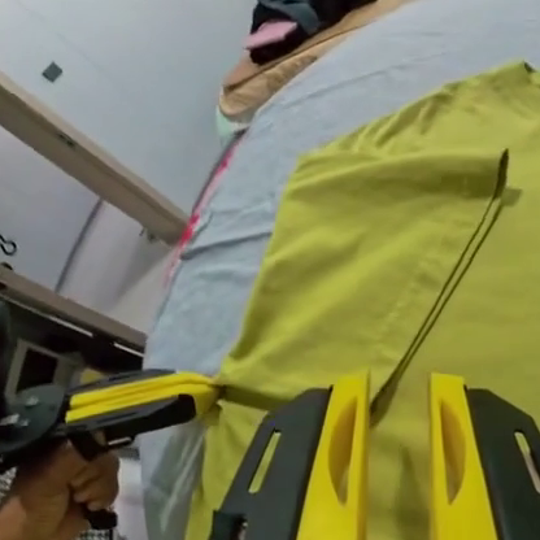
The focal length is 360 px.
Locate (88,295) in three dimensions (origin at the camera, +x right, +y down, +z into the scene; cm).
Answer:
(-189.0, 13.9, 373.6)

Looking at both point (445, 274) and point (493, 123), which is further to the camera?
point (493, 123)

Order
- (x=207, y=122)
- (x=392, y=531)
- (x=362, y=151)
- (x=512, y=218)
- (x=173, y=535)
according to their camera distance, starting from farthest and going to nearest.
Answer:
(x=207, y=122)
(x=362, y=151)
(x=173, y=535)
(x=512, y=218)
(x=392, y=531)

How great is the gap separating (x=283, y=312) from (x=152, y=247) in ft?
10.661

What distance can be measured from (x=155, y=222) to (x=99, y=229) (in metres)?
1.356

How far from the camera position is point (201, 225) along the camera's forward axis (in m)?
0.648

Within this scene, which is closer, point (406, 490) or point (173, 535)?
point (406, 490)

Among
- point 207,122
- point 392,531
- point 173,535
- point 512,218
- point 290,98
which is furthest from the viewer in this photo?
point 207,122

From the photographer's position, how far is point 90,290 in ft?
12.376

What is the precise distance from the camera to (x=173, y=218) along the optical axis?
304.5cm

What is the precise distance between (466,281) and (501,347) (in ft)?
0.234

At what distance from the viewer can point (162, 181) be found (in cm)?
294.0

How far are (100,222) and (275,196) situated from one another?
405.1 centimetres

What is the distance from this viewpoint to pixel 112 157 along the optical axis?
259.6cm

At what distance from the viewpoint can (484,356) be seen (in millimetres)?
237

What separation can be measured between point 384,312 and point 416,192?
145 mm

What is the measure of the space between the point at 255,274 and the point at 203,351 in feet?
0.384

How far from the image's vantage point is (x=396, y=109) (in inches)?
19.71

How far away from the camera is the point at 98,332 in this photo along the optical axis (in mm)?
1561

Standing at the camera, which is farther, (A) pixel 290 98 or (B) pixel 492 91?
(A) pixel 290 98

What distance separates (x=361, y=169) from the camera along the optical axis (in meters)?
0.447

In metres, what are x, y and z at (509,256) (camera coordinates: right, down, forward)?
(0.200, -0.024, 0.270)

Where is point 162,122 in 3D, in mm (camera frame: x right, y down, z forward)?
(-901, -1194, 2952)
